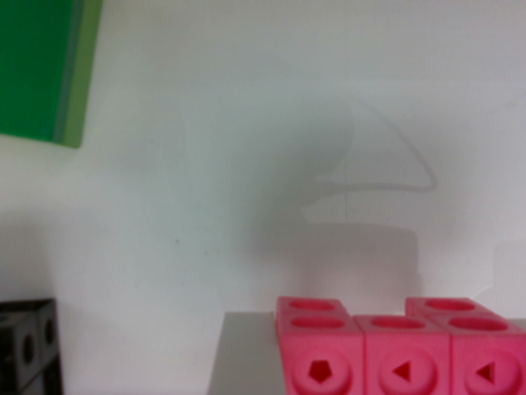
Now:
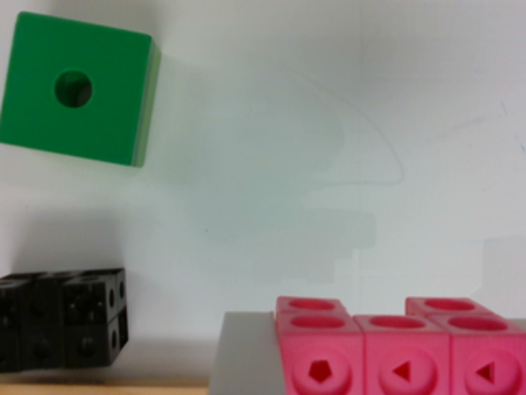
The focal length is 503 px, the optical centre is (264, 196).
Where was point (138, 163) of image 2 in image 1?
[69, 141]
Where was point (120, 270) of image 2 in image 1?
[48, 302]
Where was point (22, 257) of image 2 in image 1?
out of view
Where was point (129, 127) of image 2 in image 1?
[46, 80]
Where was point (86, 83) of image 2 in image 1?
out of view
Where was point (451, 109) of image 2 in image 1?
out of view
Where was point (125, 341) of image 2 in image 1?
out of view
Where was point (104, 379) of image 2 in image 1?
out of view
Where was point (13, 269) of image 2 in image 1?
out of view
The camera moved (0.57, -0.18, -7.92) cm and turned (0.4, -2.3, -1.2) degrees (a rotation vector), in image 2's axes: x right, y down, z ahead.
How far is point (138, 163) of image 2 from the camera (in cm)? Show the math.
Same point in image 1: (69, 141)
Lens distortion: small
Corrected for the turn = (69, 141) rotated by (-0.4, 2.3, 1.2) degrees = (93, 142)
Disparity in x = 93 - 138 = -45 px
Pixels from centre = 93 - 264 = -171 px
Depth = (focal length * move right - pixels from centre * move ahead) / disparity = (503 * 0.57 - (-171) * (-7.92)) / (-45) = (286.71 - 1354.32) / (-45) = -1067.61 / (-45) = 23.7 cm
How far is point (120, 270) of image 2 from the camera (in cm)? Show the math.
Same point in image 1: (48, 302)
Lens distortion: small
Corrected for the turn = (48, 302) rotated by (-0.4, 2.3, 1.2) degrees = (69, 300)
Disparity in x = 69 - 120 = -51 px
Pixels from centre = 69 - 264 = -195 px
Depth = (focal length * move right - pixels from centre * move ahead) / disparity = (503 * 0.57 - (-195) * (-7.92)) / (-51) = (286.71 - 1544.4) / (-51) = -1257.69 / (-51) = 24.7 cm
